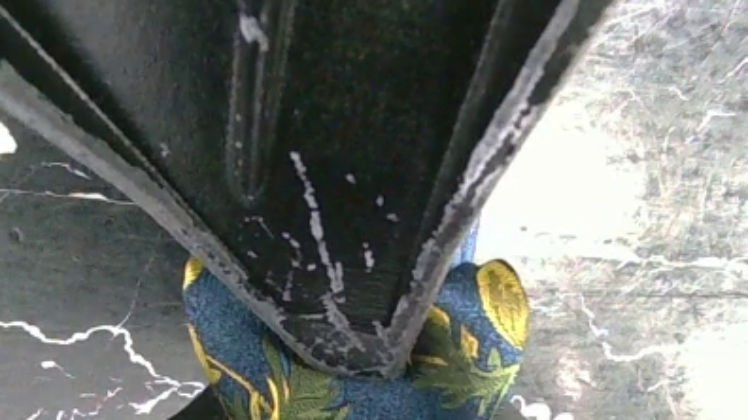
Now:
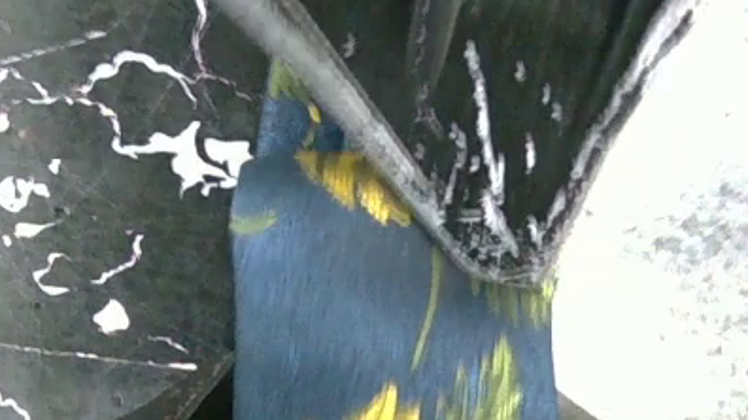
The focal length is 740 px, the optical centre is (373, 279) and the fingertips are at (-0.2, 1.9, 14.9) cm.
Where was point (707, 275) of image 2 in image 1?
[690, 83]
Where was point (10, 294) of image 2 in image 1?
out of view
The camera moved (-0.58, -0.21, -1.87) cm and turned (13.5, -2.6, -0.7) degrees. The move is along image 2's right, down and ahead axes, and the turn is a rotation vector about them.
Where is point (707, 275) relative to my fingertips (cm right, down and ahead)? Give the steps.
In image 1: (690, 83)
Lens distortion: small
With the camera's turn undone = (690, 83) rotated by (-13.5, 2.6, 0.7) degrees = (721, 264)
Parallax in x = 721 − 707 = 14 px
Pixels from centre = 721 − 373 = 348 px
Depth = (focal length × move right − pixels from centre × move ahead) ÷ parallax = (740 × (-0.58) − 348 × (-1.87)) ÷ 14 = (-429.2 − (-650.76)) ÷ 14 = 221.56 ÷ 14 = 15.8 cm
Right of the camera = (x − centre x) × depth ÷ focal length = (707 − 373) × 15.8 ÷ 740 = 7.1 cm
Down from the camera = (y − centre y) × depth ÷ focal length = (275 − 279) × 15.8 ÷ 740 = -0.1 cm
Offset = (right, down, depth) − fingertips = (7.1, -0.1, 15.8) − (-0.2, 1.9, 14.9) = (7.3, -2.0, 0.9) cm
Is that point where the fingertips would close? no
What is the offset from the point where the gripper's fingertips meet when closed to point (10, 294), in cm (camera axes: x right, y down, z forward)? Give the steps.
In image 1: out of view, so can't triangulate
Estimated depth ≈ 14.5 cm
Right of the camera = (x − centre x) × depth ÷ focal length = (10 − 373) × 14.5 ÷ 740 = -7.1 cm
Down from the camera = (y − centre y) × depth ÷ focal length = (294 − 279) × 14.5 ÷ 740 = 0.3 cm
Offset = (right, down, depth) − fingertips = (-7.1, 0.3, 14.5) − (-0.2, 1.9, 14.9) = (-6.9, -1.6, -0.4) cm
Is that point where the fingertips would close? no
